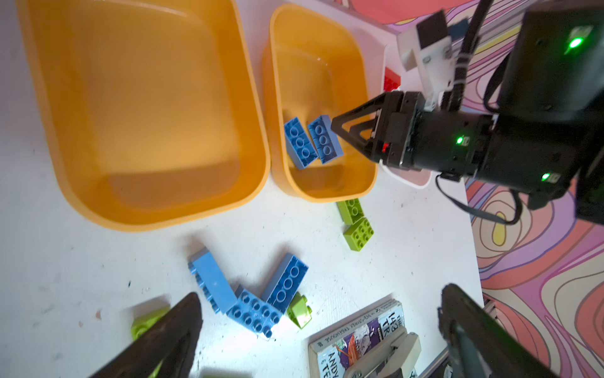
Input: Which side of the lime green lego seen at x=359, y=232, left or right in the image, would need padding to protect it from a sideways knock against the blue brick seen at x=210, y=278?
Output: Left
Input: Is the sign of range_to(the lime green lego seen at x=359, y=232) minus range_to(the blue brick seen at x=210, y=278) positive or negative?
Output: Positive
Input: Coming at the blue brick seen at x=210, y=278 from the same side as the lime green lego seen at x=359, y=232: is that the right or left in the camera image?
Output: Right
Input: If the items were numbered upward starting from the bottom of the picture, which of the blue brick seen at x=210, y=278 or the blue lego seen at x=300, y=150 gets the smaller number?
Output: The blue brick
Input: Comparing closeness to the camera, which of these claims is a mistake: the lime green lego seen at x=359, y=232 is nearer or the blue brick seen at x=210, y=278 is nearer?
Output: The lime green lego is nearer
